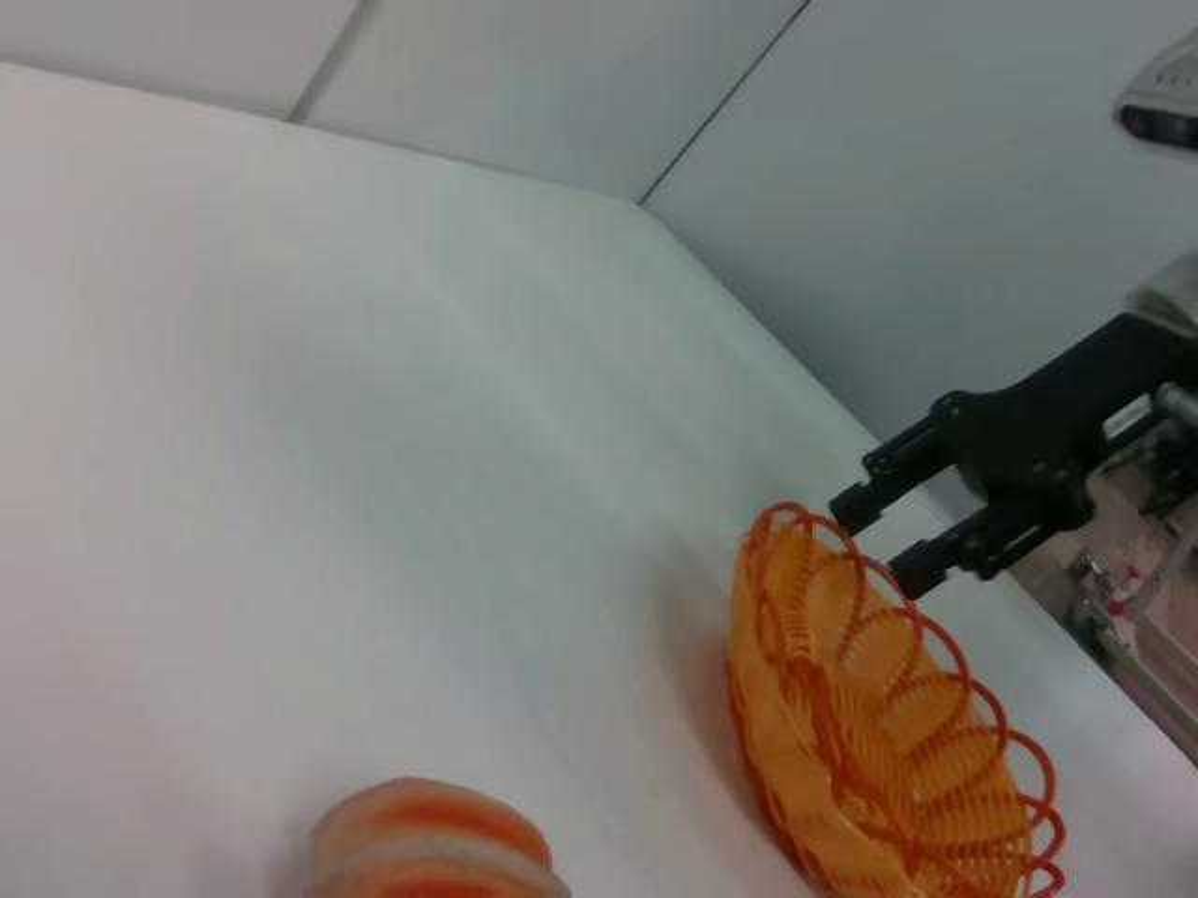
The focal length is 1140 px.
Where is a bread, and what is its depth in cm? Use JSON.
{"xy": [431, 846], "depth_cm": 22.4}
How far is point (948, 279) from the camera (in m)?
0.84
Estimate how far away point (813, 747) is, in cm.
36.1
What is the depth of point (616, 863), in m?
0.32
